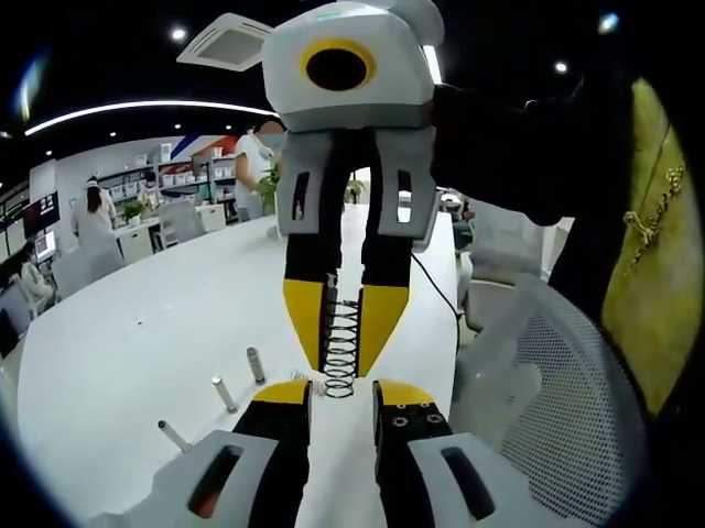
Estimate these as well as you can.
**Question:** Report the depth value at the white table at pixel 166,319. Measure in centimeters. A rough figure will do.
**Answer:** approx. 39 centimeters

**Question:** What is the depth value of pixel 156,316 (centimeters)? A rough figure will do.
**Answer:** approx. 39 centimeters

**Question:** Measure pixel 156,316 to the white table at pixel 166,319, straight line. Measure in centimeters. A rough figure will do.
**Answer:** approx. 4 centimeters

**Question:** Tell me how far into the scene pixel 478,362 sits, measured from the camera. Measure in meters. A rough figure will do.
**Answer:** approx. 0.27 meters

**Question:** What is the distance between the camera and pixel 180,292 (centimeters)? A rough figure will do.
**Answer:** approx. 50 centimeters

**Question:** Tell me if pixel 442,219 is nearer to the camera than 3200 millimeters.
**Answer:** yep

